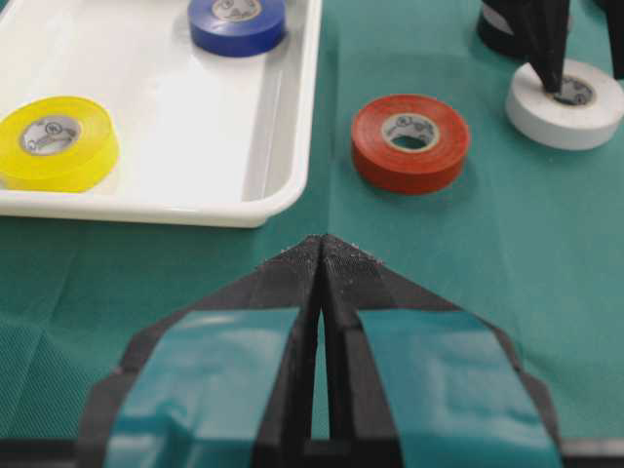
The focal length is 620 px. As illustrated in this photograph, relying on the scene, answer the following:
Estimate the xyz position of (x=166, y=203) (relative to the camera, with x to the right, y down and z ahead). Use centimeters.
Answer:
(-6.5, -1.3, 30.1)

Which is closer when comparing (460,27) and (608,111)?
(608,111)

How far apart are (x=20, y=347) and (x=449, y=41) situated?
345mm

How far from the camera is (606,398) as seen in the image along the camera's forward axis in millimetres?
273

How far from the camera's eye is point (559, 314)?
11.83 inches

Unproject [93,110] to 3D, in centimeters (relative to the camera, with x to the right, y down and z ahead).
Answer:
(-12.0, -6.9, 35.8)

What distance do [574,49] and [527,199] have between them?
0.538 ft

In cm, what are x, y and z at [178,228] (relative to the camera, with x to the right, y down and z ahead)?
(-6.5, -0.1, 33.2)

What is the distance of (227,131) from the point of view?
381 mm

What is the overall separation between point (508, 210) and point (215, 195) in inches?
6.40

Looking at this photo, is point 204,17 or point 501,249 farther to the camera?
point 204,17

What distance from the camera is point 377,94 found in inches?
16.05

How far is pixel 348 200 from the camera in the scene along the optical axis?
34.7 cm

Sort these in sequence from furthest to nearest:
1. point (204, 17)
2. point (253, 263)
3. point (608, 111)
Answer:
1. point (204, 17)
2. point (608, 111)
3. point (253, 263)

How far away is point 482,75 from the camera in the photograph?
1.387ft

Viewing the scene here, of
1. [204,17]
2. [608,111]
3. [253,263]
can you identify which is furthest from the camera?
[204,17]

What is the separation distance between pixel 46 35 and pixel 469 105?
295mm

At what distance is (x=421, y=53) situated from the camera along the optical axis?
0.438 m

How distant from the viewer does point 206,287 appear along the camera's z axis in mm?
309

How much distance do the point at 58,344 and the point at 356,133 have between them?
19.4 cm

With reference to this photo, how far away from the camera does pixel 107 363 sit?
0.922 ft

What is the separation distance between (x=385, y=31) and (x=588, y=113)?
15.8 cm
